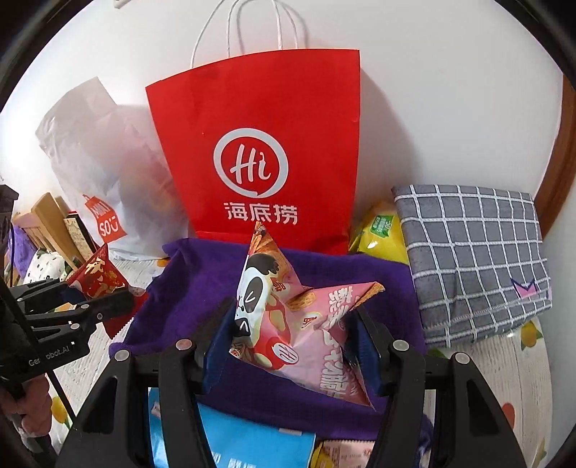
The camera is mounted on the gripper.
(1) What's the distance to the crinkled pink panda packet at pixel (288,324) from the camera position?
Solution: 9.2 cm
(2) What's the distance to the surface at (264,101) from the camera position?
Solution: 17.1 cm
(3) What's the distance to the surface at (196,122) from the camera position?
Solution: 19.0 cm
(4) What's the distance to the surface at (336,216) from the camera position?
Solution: 25.4 cm
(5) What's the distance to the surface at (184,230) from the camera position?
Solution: 33.2 cm
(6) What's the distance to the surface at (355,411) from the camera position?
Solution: 16.7 cm
